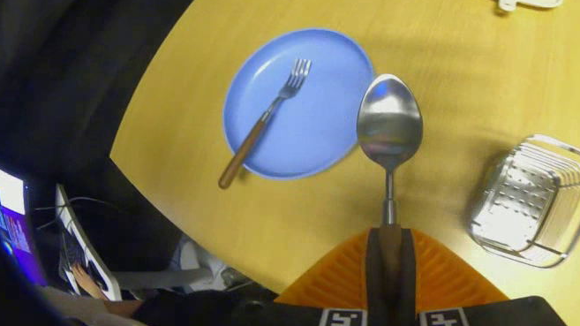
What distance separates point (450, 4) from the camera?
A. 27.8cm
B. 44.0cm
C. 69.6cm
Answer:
A. 27.8cm
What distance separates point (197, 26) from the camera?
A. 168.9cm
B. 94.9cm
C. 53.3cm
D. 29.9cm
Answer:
C. 53.3cm
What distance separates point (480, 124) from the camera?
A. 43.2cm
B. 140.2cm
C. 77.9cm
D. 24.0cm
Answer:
D. 24.0cm
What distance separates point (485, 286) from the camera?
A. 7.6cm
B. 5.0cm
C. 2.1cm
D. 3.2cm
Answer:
A. 7.6cm
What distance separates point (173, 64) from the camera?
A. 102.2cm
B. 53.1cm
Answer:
B. 53.1cm
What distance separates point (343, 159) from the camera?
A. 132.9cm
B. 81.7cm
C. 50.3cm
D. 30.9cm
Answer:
D. 30.9cm
